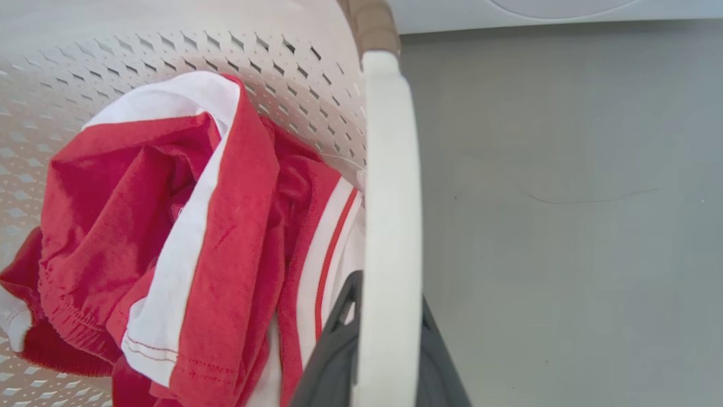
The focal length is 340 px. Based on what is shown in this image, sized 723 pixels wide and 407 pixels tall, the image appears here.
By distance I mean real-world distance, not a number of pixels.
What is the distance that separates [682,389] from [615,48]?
8.03 inches

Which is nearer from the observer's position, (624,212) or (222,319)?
(222,319)

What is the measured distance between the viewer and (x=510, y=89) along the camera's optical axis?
22.0 centimetres

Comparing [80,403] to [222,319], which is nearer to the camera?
[222,319]

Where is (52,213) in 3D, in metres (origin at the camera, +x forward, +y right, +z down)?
(0.161, -0.147, 0.005)

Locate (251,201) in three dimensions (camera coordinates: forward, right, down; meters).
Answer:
(0.143, -0.046, 0.000)

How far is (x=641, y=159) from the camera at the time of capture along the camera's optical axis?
19.6cm

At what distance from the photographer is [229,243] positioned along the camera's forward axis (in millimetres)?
136

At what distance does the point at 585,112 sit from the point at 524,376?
0.166 meters

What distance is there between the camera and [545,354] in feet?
0.632

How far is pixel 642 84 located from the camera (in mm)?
200

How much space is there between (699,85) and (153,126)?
0.301 meters

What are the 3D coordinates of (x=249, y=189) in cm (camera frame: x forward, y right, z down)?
(14.3, -4.7, -0.5)

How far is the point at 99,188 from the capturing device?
167 mm

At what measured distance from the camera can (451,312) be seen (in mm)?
204

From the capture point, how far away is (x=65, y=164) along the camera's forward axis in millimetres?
163

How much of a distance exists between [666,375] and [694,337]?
0.027 m

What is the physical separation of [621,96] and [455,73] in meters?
0.103

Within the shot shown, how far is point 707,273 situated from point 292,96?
247mm

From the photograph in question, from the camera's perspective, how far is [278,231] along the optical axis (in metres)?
0.154

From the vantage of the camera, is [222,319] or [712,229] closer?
[222,319]
